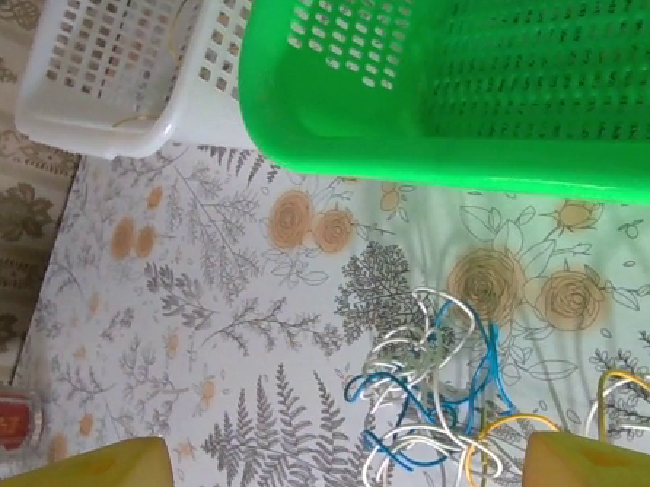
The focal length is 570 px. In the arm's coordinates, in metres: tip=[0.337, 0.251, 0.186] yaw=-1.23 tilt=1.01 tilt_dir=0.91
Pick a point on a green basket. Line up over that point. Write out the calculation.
Green basket: at (601, 48)
Spot straight below the gripper: (636, 453)
Gap right in the picture ≈ 0.019 m (as if seen from straight overhead; perspective puts the point's pixel left of the landing spot)
Gap up in the picture ≈ 0.171 m
Picture right, in the arm's axes = (cos(yaw), sin(yaw)) = (cos(-1.23), sin(-1.23)) = (0.334, -0.942)
Picture up, in the arm's axes = (-sin(yaw), cos(yaw)) = (0.942, 0.334)
Move = gap right * picture right + gap up * picture up = 0.019 * (0.334, -0.942) + 0.171 * (0.942, 0.334) = (0.167, 0.039) m
New position = tip + move = (0.337, 0.251) + (0.167, 0.039) = (0.504, 0.290) m
Length of the move = sqrt(0.167^2 + 0.039^2) = 0.171 m
Already lined up (within 0.02 m)? 0.171 >= 0.02, so no
